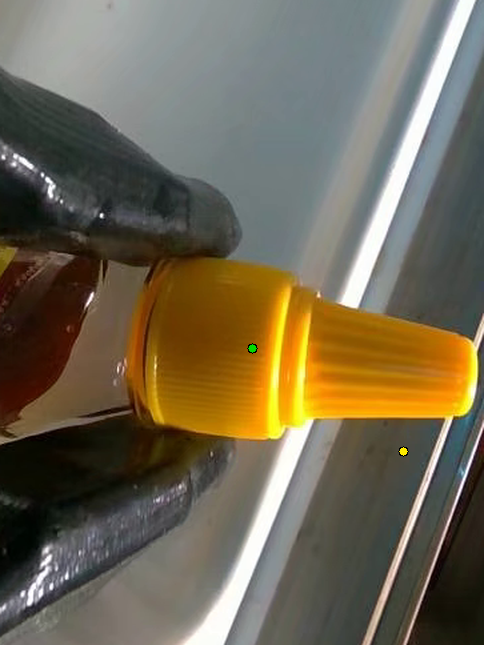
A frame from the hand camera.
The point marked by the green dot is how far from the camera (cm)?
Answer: 7.2 centimetres.
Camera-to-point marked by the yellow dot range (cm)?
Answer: 14.6 centimetres.
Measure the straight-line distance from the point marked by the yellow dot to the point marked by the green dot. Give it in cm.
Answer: 9.1 centimetres.
